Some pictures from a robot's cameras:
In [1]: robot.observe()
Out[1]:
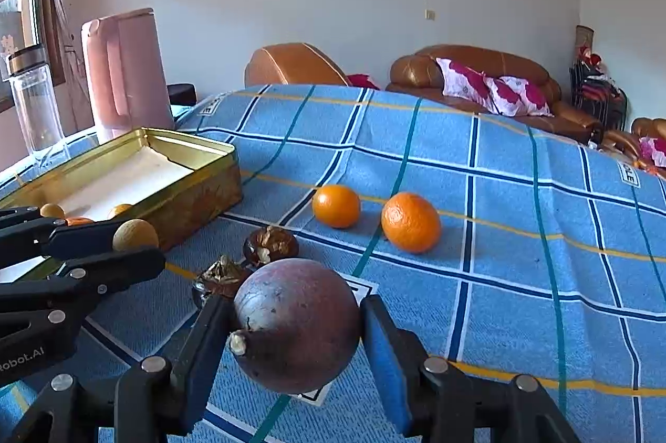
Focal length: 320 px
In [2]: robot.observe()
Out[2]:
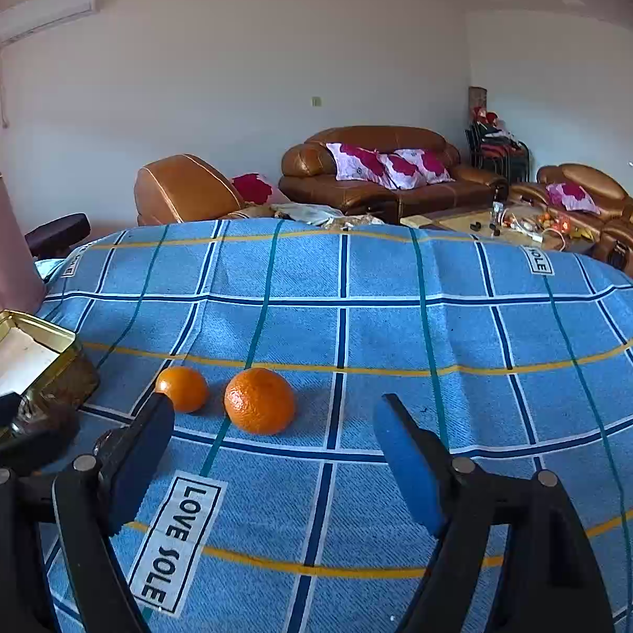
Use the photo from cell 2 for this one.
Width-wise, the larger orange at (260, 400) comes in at 5 cm.
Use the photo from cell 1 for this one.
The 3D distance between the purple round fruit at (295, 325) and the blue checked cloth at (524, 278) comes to 20 cm.
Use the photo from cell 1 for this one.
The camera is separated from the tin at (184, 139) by 34 cm.
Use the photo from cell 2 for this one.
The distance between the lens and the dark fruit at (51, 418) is 13 cm.
